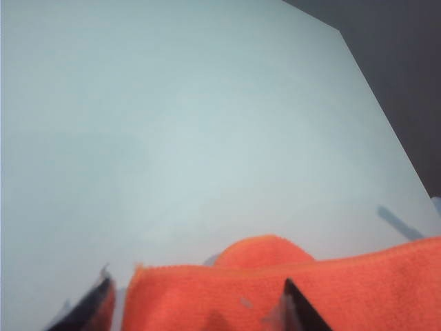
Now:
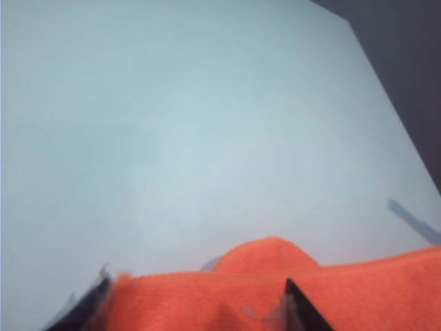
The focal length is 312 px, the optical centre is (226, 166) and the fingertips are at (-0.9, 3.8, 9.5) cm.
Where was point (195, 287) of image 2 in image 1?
[198, 281]
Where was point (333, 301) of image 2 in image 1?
[325, 291]
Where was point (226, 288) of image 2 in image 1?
[226, 281]
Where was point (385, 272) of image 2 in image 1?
[374, 264]
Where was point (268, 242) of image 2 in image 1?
[264, 239]
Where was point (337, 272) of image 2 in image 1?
[331, 265]
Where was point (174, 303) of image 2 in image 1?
[179, 295]
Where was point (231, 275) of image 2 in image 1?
[231, 269]
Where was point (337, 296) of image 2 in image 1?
[329, 288]
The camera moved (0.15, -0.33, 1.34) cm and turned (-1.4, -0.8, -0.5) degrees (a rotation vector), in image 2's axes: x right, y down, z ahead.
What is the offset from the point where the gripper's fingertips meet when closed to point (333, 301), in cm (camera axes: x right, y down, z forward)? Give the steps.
Match in image 1: (325, 291)
Lens distortion: small
With the camera's turn undone = (325, 291) rotated by (1.4, 0.8, 0.5) degrees = (328, 284)
Disparity in y = 284 − 301 = -17 px
Pixels from centre = 284 − 166 = 118 px
Depth = (focal length × move down − pixels from centre × move ahead) / disparity = (312 × (-0.33) − 118 × 1.34) / (-17) = (-102.96 − 158.12) / (-17) = -261.08 / (-17) = 15.4 cm
Right of the camera = (x − centre x) × depth / focal length = (333 − 226) × 15.4 / 312 = 5.3 cm
Down from the camera = (y − centre y) × depth / focal length = (301 − 166) × 15.4 / 312 = 6.7 cm
Offset = (right, down, depth) − fingertips = (5.3, 6.7, 15.4) − (-0.9, 3.8, 9.5) = (6.2, 2.9, 5.9) cm
Between the fingers? no
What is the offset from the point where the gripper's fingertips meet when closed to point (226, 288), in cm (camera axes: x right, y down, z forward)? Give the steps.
Match in image 1: (226, 281)
Lens distortion: small
With the camera's turn undone = (226, 281) rotated by (1.4, 0.8, 0.5) degrees = (229, 272)
Disparity in y = 272 − 288 = -16 px
Pixels from centre = 272 − 166 = 106 px
Depth = (focal length × move down − pixels from centre × move ahead) / disparity = (312 × (-0.33) − 106 × 1.34) / (-16) = (-102.96 − 142.04) / (-16) = -245 / (-16) = 15.3 cm
Right of the camera = (x − centre x) × depth / focal length = (226 − 226) × 15.3 / 312 = 0.0 cm
Down from the camera = (y − centre y) × depth / focal length = (288 − 166) × 15.3 / 312 = 6.0 cm
Offset = (right, down, depth) − fingertips = (0.0, 6.0, 15.3) − (-0.9, 3.8, 9.5) = (0.9, 2.2, 5.8) cm
Between the fingers? no
